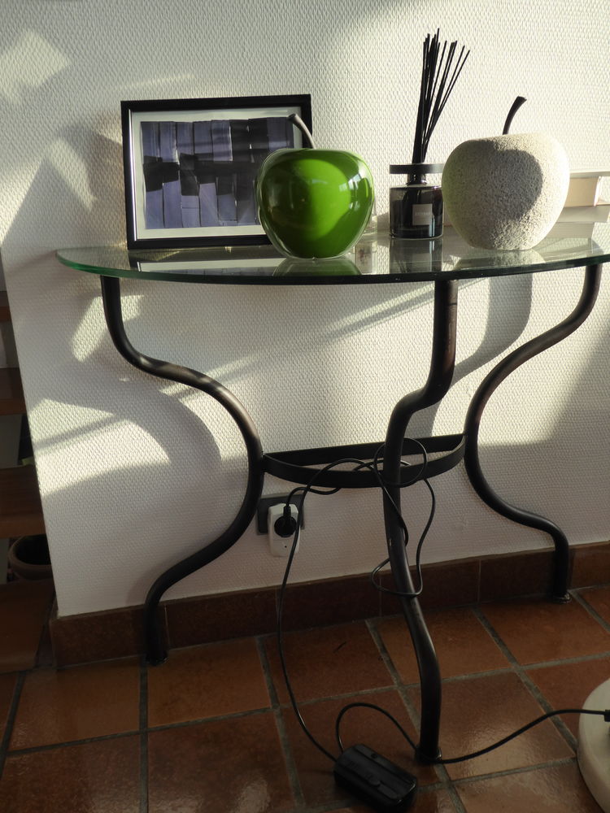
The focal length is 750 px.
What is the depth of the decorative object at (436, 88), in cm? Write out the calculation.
Endpoints: (438, 30), (406, 239)
Actual size ≈ 31.1 cm
Apparent size = sqrt((438 - 406)^2 + (239 - 30)^2) = 211 px
Depth = focal length * actual size / apparent size = 750 * 31.1 / 211 = 110.5 cm
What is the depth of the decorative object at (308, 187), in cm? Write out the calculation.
Endpoints: (298, 115), (298, 259)
Actual size ≈ 18.0 cm
Apparent size = 259 - 115 = 144 px
Depth = focal length * actual size / apparent size = 750 * 18.0 / 144 = 93.8 cm
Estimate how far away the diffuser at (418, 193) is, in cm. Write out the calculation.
Endpoints: (439, 30), (407, 240)
Actual size ≈ 31.2 cm
Apparent size = sqrt((439 - 407)^2 + (240 - 30)^2) = 212 px
Depth = focal length * actual size / apparent size = 750 * 31.2 / 212 = 110.4 cm
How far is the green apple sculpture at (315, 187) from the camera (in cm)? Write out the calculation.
Endpoints: (296, 114), (296, 258)
Actual size ≈ 18.0 cm
Apparent size = 258 - 114 = 144 px
Depth = focal length * actual size / apparent size = 750 * 18.0 / 144 = 93.8 cm
